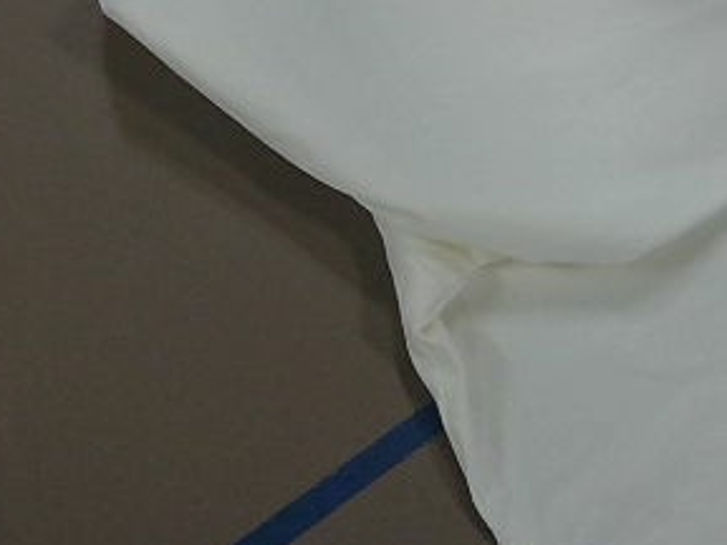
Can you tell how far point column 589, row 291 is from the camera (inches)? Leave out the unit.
16.1

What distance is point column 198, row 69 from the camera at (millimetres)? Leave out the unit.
421

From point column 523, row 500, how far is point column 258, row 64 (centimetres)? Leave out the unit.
17.9

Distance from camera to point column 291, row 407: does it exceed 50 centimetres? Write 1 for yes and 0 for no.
0

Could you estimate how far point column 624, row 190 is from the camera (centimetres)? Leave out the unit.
41.8

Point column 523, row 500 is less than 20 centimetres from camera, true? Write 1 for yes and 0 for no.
0

